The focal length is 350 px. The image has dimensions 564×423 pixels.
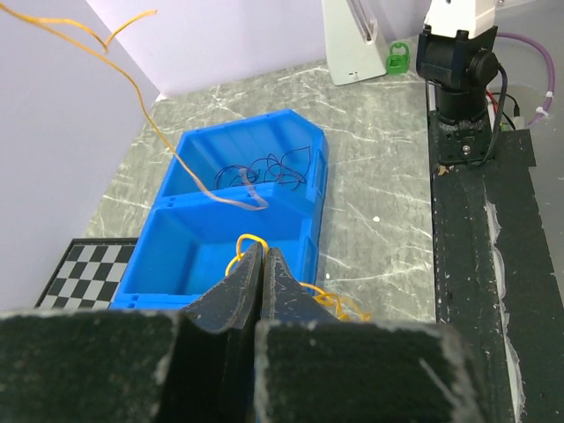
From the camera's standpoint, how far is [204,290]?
53.4cm

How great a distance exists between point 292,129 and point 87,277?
1.509 ft

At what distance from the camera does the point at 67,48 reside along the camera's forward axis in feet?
2.45

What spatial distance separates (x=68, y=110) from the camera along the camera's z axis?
0.74 meters

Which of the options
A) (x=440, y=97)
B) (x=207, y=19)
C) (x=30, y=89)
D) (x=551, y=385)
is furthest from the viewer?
(x=207, y=19)

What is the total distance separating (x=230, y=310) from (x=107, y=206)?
787 millimetres

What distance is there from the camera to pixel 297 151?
57.7 centimetres

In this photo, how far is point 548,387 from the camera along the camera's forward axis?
31.7cm

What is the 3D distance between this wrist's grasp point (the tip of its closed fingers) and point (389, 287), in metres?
0.32

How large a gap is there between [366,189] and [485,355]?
26.4 centimetres

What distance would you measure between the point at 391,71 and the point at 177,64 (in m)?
0.56

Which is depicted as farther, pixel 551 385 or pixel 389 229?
pixel 389 229

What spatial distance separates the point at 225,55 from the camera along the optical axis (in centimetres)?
84.8

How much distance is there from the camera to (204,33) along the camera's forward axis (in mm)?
809

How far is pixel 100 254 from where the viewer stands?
65.9cm

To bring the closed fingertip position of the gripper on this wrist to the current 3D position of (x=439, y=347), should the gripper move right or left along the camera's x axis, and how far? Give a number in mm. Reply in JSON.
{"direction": "right", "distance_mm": 21}

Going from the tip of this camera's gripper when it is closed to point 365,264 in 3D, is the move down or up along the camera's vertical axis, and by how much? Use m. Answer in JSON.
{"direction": "down", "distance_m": 0.050}

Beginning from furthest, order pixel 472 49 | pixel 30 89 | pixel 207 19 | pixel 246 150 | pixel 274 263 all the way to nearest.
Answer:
pixel 207 19 > pixel 30 89 > pixel 246 150 > pixel 472 49 > pixel 274 263

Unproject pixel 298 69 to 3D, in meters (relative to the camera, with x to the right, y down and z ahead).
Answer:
(0.039, -0.326, 0.775)

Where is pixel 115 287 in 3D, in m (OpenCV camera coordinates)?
(-0.283, 0.127, 0.589)

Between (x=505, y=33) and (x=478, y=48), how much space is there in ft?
0.83

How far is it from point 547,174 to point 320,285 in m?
0.32

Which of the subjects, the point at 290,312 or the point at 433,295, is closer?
the point at 290,312

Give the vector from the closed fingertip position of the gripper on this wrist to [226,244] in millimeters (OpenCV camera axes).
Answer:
(-82, 33, 417)

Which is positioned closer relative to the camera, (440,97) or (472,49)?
(472,49)

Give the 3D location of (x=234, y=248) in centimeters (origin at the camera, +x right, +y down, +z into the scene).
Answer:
(-7.4, 5.7, 55.5)

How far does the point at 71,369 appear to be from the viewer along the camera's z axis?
3.1 cm
